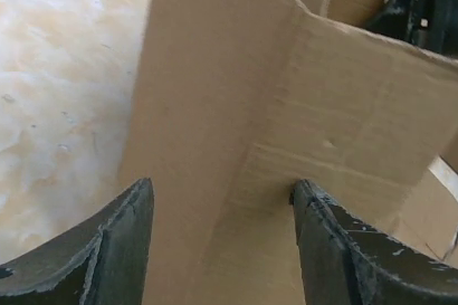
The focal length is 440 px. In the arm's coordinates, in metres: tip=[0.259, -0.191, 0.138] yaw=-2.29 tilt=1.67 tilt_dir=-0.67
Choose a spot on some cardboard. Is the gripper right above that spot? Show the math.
Cardboard: at (263, 94)
Spot straight below the gripper: (217, 203)
Error right in the image ≈ -0.006 m (measured in the arm's xy plane; from this camera angle, the point appears right of the landing spot)
Error up in the image ≈ 0.011 m
Image right, in the arm's axes = (cos(yaw), sin(yaw)) = (cos(-2.29), sin(-2.29)) = (-0.659, -0.752)
Image up, in the arm's axes = (-sin(yaw), cos(yaw)) = (0.752, -0.659)
Move = error right · image right + error up · image up = -0.006 · (-0.659, -0.752) + 0.011 · (0.752, -0.659) = (0.012, -0.003) m
New position = tip + move = (0.259, -0.191) + (0.012, -0.003) = (0.271, -0.194) m
Length of the move = √(0.012² + (-0.003)²) = 0.012 m
Lined up (within 0.02 m)? 0.012 < 0.02, so yes
